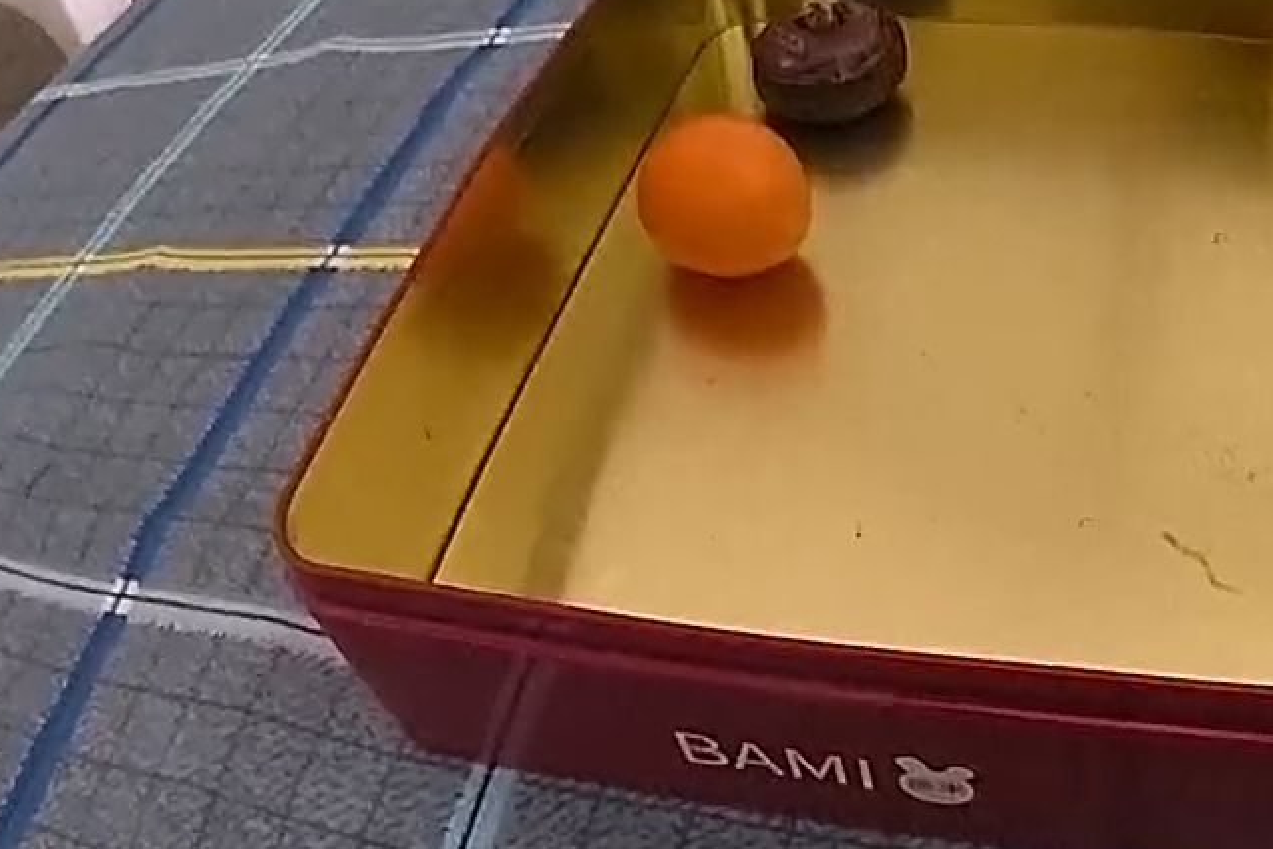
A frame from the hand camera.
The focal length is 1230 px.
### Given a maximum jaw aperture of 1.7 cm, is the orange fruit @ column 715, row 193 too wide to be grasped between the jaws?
yes

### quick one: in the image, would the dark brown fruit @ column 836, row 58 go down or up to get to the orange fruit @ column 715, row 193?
down

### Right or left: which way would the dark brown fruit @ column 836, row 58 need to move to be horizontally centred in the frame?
left

